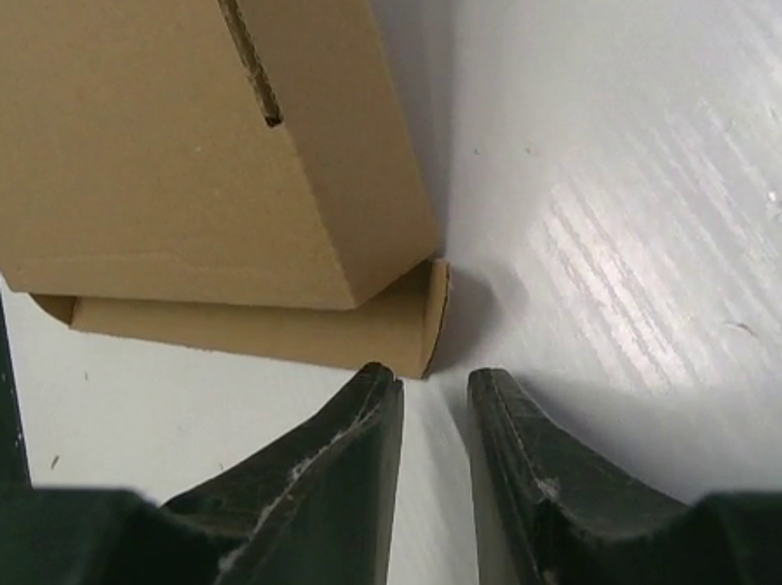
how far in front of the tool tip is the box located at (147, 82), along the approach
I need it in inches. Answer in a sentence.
In the gripper's forward direction, the gap from the tips to the box located at (147, 82) measures 2.0 inches.
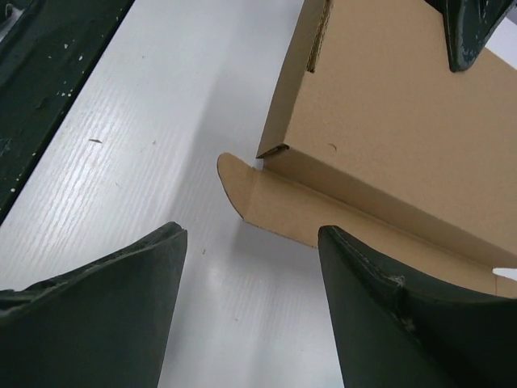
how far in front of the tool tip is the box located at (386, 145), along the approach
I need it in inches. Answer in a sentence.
In the gripper's forward direction, the gap from the tips to the box located at (386, 145) measures 1.7 inches.
